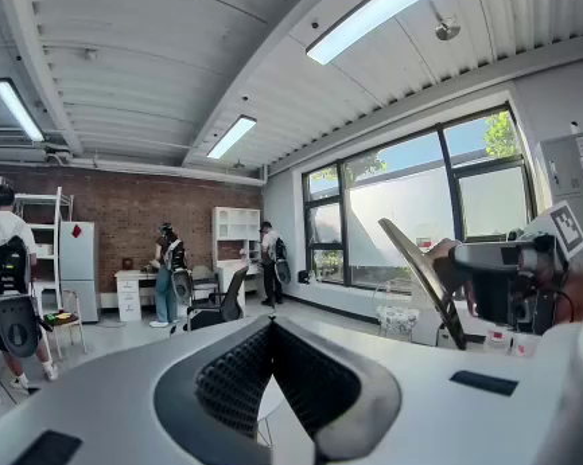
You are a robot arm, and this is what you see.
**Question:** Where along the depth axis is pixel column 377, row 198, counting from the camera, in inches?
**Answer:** About 117.6 in from the camera.

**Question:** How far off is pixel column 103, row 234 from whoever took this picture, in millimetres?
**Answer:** Looks like 2628 mm.

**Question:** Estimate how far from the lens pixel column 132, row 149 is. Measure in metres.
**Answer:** Approximately 2.833 m.

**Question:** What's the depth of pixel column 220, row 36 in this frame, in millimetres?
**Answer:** Approximately 1158 mm.

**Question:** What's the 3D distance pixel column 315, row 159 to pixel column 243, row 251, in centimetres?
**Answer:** They're about 239.4 cm apart.

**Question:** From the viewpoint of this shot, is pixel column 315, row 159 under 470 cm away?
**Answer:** yes

